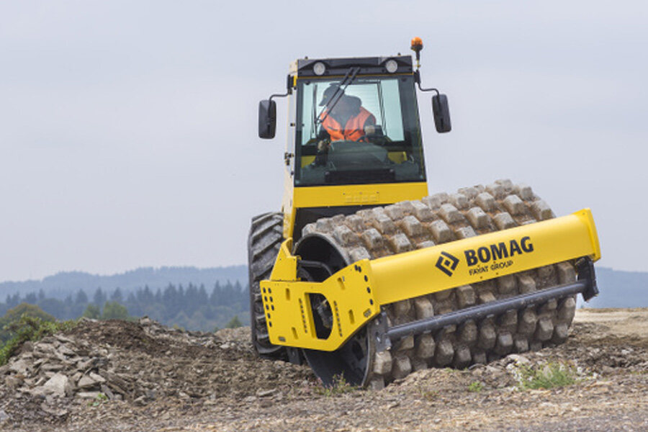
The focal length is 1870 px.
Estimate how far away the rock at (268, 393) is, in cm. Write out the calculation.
Edges: (256, 394), (278, 390)
Real span ≈ 20.6 cm
Apparent span = sqrt((278 - 256)^2 + (394 - 390)^2) = 22 px
Distance from the camera = focal length * real span / apparent span = 1870 * 20.6 / 22 = 1751.0 cm
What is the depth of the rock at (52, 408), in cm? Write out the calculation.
Edges: (40, 404), (67, 414)
Real span ≈ 26.7 cm
Apparent span = sqrt((67 - 40)^2 + (414 - 404)^2) = 29 px
Distance from the camera = focal length * real span / apparent span = 1870 * 26.7 / 29 = 1721.7 cm
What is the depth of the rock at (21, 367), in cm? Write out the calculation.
Edges: (10, 364), (28, 370)
Real span ≈ 20.0 cm
Apparent span = sqrt((28 - 10)^2 + (370 - 364)^2) = 19 px
Distance from the camera = focal length * real span / apparent span = 1870 * 20.0 / 19 = 1968.4 cm
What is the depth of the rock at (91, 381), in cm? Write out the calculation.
Edges: (78, 381), (105, 381)
Real span ≈ 26.7 cm
Apparent span = 105 - 78 = 27 px
Distance from the camera = focal length * real span / apparent span = 1870 * 26.7 / 27 = 1849.2 cm
